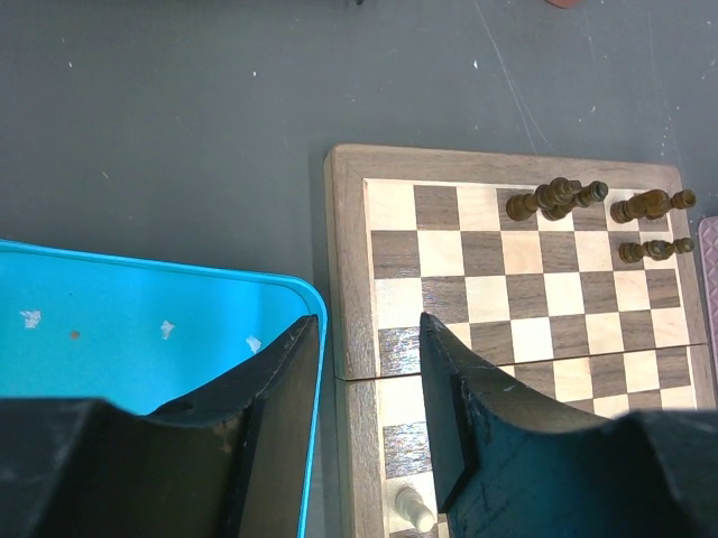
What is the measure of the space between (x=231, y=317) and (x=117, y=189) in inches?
3.91

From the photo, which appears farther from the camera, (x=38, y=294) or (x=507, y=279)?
(x=507, y=279)

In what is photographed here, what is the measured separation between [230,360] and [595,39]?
39.6 centimetres

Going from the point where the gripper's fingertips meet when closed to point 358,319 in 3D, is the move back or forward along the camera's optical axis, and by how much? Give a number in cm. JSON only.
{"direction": "forward", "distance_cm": 10.8}

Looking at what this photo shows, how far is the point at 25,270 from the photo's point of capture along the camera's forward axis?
0.759 feet

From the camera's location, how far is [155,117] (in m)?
0.264

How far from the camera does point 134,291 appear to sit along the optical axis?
24.6cm

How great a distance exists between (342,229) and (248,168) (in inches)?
2.88

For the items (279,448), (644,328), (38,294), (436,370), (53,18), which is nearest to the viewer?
(279,448)

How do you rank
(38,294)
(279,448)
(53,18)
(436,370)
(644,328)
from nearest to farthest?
(279,448)
(436,370)
(38,294)
(53,18)
(644,328)

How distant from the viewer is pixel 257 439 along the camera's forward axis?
2.76 inches

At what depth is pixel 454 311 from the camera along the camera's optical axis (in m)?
0.276

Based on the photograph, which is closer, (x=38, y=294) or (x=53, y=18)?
(x=38, y=294)

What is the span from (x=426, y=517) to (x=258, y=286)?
15.9 centimetres

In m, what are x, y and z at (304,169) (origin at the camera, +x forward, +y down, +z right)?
(0.286, -0.065, -0.039)

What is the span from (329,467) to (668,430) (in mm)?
257

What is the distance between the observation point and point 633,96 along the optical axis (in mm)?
381

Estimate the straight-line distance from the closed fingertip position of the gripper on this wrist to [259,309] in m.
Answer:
0.132

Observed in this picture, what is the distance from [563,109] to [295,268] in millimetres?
257

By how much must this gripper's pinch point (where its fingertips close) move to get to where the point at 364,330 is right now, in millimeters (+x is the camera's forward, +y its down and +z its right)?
(108, 16, -1)

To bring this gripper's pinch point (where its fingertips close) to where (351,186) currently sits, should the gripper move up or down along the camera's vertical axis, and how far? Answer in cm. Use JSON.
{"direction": "up", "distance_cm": 7.0}

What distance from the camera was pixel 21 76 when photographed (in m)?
0.246

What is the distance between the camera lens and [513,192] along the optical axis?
30.2 centimetres

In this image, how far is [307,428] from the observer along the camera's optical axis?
12.2 centimetres

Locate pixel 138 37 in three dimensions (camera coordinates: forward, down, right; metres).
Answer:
(0.267, -0.143, -0.139)

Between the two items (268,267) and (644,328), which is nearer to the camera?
(268,267)

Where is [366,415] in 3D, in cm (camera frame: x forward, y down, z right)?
(25.1, 8.4, 0.1)
